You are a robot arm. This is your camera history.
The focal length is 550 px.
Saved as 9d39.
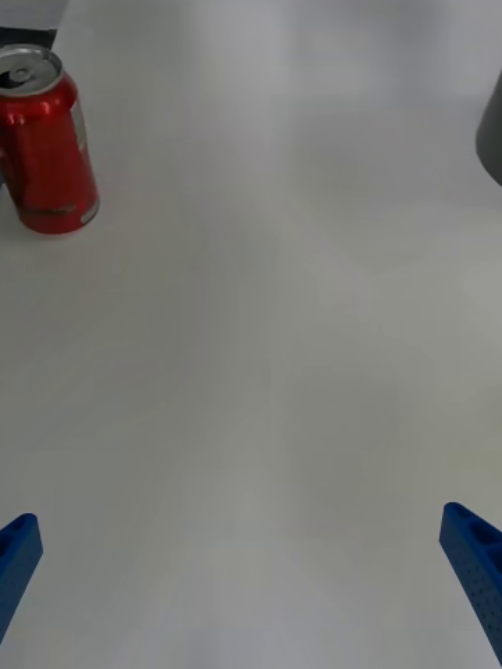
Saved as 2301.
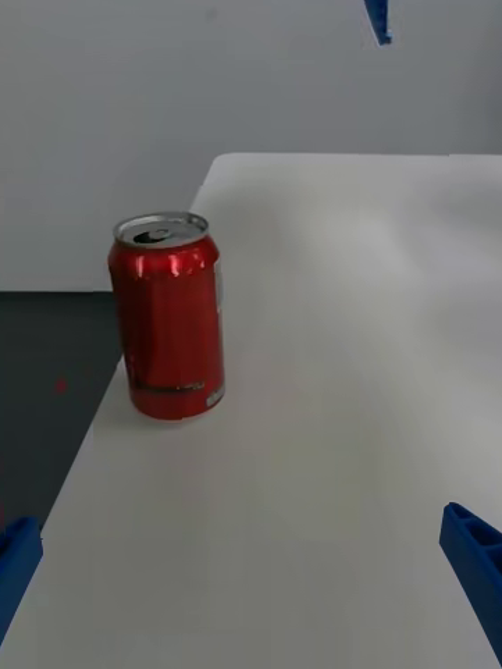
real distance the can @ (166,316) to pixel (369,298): 25.6 cm.
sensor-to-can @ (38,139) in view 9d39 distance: 36.4 cm.
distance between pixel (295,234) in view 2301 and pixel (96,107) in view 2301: 144.2 cm.
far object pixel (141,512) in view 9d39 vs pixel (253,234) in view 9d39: Pixel (253,234) in view 9d39.
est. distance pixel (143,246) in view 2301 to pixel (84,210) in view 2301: 187.0 cm.
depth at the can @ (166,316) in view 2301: 31.4 cm.
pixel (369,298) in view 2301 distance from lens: 51.4 cm.
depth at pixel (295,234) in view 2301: 64.6 cm.
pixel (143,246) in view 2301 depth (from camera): 30.2 cm.
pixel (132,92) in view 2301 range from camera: 178.7 cm.
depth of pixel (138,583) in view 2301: 25.7 cm.
